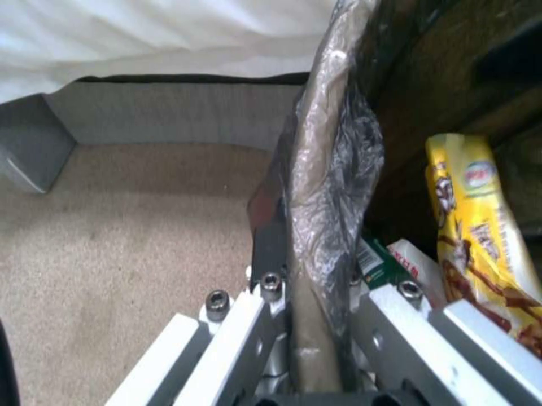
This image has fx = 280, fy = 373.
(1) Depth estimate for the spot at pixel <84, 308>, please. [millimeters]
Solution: 463
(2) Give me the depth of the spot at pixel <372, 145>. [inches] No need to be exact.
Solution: 5
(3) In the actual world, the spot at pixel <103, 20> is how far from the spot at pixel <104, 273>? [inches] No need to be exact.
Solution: 13
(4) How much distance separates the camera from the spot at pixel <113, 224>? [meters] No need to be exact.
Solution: 0.53
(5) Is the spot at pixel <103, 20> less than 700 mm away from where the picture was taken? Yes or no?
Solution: yes
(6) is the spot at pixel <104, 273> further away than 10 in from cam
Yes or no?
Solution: yes
